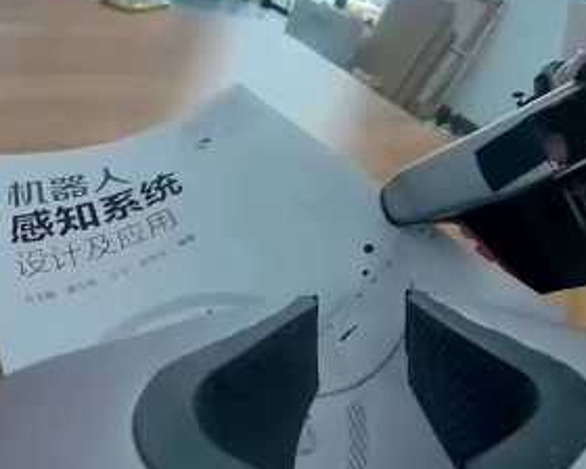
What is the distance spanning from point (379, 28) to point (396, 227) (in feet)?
9.390

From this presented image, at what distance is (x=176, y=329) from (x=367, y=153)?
0.309 metres

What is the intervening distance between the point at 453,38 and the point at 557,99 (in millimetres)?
2675

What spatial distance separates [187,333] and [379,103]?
551 millimetres

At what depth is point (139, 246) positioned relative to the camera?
0.162 m

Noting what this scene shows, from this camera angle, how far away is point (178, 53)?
39.3 centimetres

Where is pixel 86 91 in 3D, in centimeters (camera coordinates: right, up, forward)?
(-19.8, 11.8, 25.9)

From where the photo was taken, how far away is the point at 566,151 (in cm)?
9.3

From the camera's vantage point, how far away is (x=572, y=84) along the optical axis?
86 mm

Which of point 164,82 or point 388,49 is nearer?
point 164,82

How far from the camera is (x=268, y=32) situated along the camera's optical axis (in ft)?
2.250

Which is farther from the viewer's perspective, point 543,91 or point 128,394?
point 543,91

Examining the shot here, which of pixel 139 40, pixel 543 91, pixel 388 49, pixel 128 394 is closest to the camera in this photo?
pixel 128 394

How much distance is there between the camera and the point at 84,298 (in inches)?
5.53

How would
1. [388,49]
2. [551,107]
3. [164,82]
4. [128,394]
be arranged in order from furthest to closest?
[388,49], [164,82], [551,107], [128,394]

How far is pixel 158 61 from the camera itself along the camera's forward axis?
35.4cm

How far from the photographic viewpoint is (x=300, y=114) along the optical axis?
0.376 m

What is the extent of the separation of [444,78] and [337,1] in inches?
69.83

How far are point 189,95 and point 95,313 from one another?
0.252 m

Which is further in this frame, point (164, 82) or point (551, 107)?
point (164, 82)

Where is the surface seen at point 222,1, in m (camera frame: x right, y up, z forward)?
(-1.002, 2.767, 3.222)

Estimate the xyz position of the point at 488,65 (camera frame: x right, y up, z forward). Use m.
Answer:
(1.519, 1.260, 1.910)

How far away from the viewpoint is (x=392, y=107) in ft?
1.781
